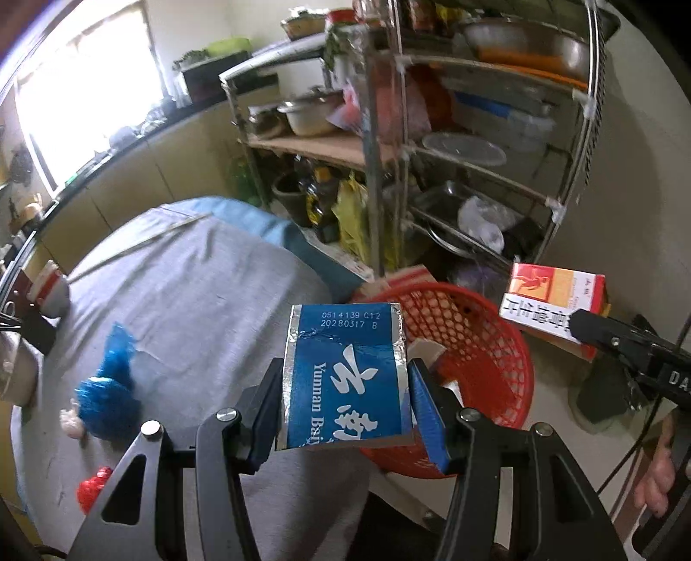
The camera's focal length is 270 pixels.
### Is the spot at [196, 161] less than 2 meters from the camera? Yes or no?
Yes.

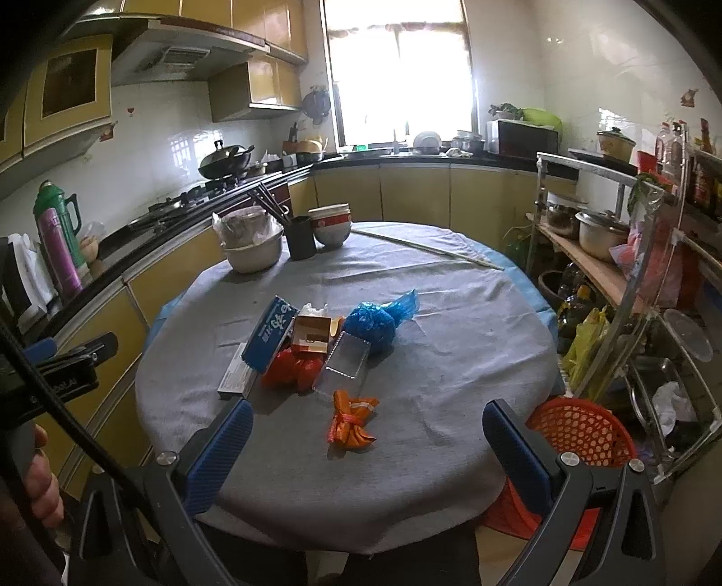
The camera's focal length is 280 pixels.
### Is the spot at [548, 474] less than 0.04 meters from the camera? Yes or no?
No.

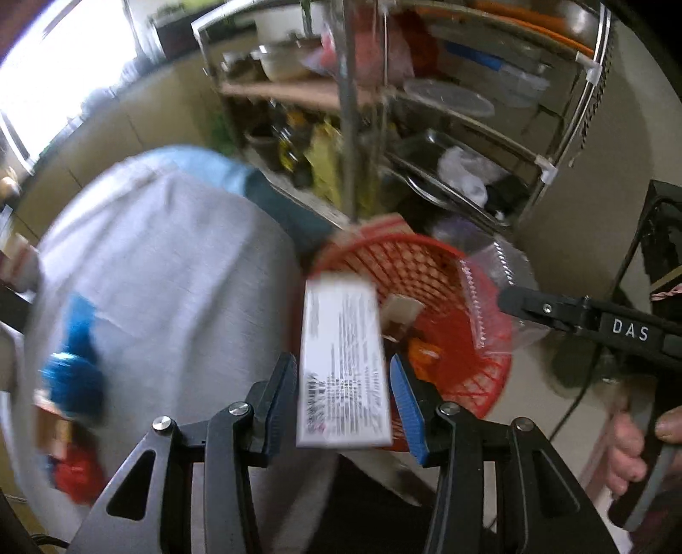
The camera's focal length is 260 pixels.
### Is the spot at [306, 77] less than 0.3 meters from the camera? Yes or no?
No.

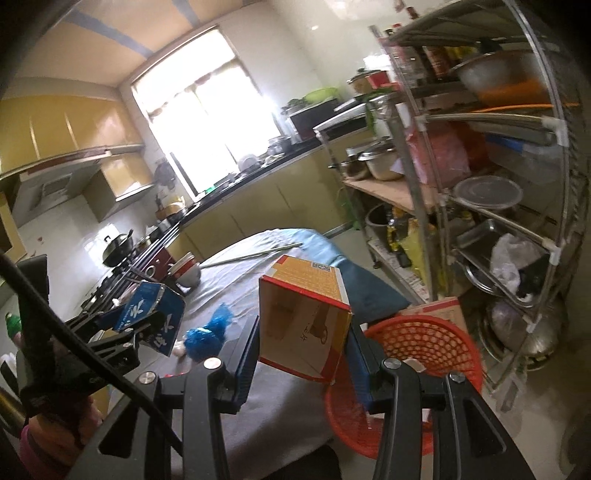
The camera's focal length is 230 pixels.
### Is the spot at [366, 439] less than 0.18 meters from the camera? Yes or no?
No.

